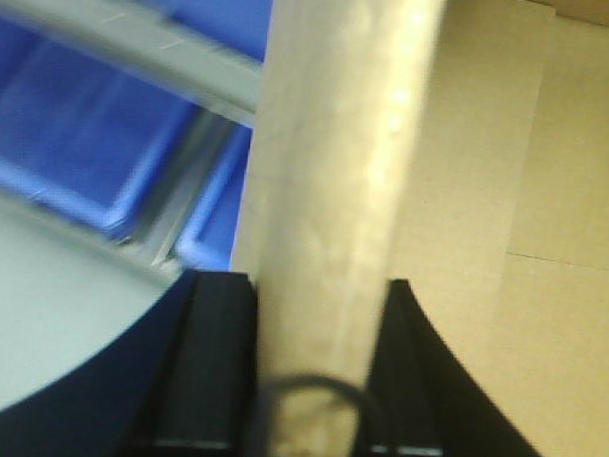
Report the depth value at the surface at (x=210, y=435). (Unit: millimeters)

approx. 72 mm

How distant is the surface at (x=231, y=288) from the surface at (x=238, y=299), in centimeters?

approx. 0.4 cm

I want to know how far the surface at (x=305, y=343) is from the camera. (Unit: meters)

approx. 0.079 m

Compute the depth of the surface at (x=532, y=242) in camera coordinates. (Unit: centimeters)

approx. 32.6 cm

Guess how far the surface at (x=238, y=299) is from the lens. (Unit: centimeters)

approx. 9.7 cm

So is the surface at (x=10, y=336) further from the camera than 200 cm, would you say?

no

